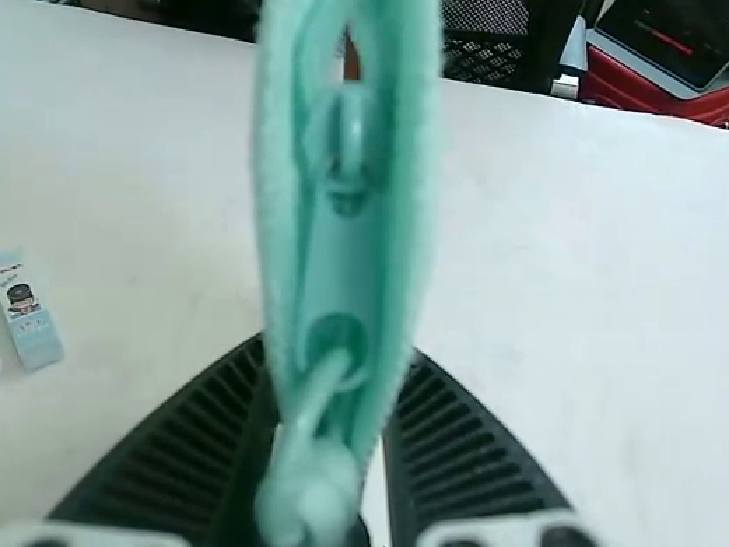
Identify the one closer to the camera: the spot at pixel column 697, row 179 or the spot at pixel column 209, row 259.
Answer: the spot at pixel column 209, row 259
I need the actual distance from the spot at pixel column 248, row 210 to the spot at pixel column 51, row 258, not the on-screen one. A rough figure will do. Say it as you would aloud.
Answer: one hundred two millimetres
Compute the depth of the spot at pixel column 545, row 344 in camera coordinates. A rough figure will do. Say it as you would aloud.
Answer: three hundred ten millimetres
Which of the two, the spot at pixel column 51, row 258 or the spot at pixel column 577, row 213, is further from the camera?
Answer: the spot at pixel column 577, row 213
Quick check: how far is the spot at pixel column 697, row 179 from the spot at pixel column 209, row 259? A rough figure will do. Say it as you would aloud.
Answer: three hundred twenty-one millimetres
